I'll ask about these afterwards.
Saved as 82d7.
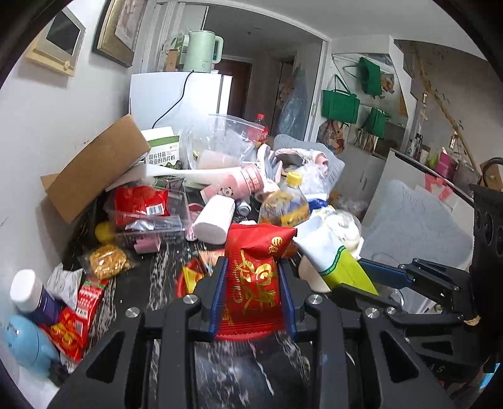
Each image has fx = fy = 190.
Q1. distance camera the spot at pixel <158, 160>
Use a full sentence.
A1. From the look of it, the spot at pixel <158, 160> is 57.0cm from the camera.

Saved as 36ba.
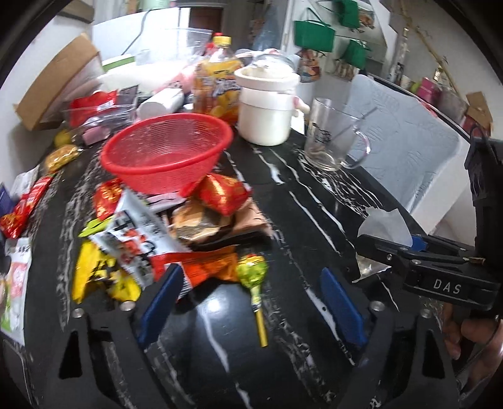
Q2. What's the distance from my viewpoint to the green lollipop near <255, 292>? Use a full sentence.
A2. Looking through the camera, the green lollipop near <255, 292> is about 15.1cm away.

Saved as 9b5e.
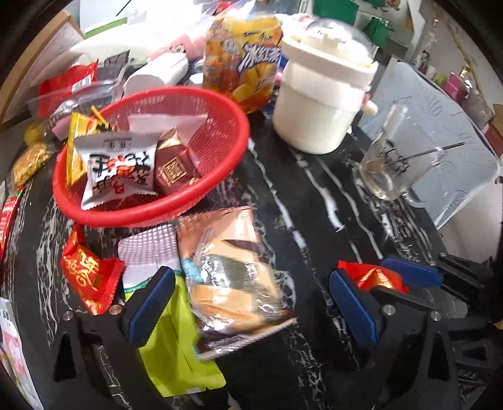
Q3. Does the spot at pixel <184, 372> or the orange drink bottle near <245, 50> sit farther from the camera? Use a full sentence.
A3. Between the spot at pixel <184, 372> and the orange drink bottle near <245, 50>, the one lying at greater depth is the orange drink bottle near <245, 50>.

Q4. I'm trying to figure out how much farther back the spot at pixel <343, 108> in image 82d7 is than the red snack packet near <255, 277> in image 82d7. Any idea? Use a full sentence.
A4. The depth of the spot at pixel <343, 108> in image 82d7 minus the depth of the red snack packet near <255, 277> in image 82d7 comes out to 149.8cm.

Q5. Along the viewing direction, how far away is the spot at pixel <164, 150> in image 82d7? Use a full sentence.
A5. Looking through the camera, the spot at pixel <164, 150> in image 82d7 is about 57.0cm away.

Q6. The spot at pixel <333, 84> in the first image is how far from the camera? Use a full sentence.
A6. The distance between the lens and the spot at pixel <333, 84> in the first image is 156.3cm.

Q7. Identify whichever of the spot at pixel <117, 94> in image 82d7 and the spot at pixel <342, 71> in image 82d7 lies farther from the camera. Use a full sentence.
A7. Seen from the camera, of the spot at pixel <117, 94> in image 82d7 and the spot at pixel <342, 71> in image 82d7 the further one is the spot at pixel <342, 71> in image 82d7.

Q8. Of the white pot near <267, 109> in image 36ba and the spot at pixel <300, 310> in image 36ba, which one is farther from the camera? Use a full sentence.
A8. In terms of distance to the camera, between the spot at pixel <300, 310> in image 36ba and the white pot near <267, 109> in image 36ba the larger belongs to the white pot near <267, 109> in image 36ba.

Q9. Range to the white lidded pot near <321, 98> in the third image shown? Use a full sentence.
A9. The distance between the lens and the white lidded pot near <321, 98> in the third image shown is 15.2cm.

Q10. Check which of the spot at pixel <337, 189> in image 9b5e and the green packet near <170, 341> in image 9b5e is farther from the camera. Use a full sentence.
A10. For the spot at pixel <337, 189> in image 9b5e versus the green packet near <170, 341> in image 9b5e, the deeper object is the spot at pixel <337, 189> in image 9b5e.

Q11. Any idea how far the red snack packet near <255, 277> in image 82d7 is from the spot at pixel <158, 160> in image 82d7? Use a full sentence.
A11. Between the red snack packet near <255, 277> in image 82d7 and the spot at pixel <158, 160> in image 82d7, the distance is 59.6cm.

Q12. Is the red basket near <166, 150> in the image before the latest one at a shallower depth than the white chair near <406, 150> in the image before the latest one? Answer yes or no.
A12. yes

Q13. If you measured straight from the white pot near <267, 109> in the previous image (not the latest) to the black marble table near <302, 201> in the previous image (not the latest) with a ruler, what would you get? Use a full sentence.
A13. The white pot near <267, 109> in the previous image (not the latest) and the black marble table near <302, 201> in the previous image (not the latest) are 15.4cm apart.

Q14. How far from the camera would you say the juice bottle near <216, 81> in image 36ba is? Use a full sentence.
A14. The depth of the juice bottle near <216, 81> in image 36ba is 28.7cm.

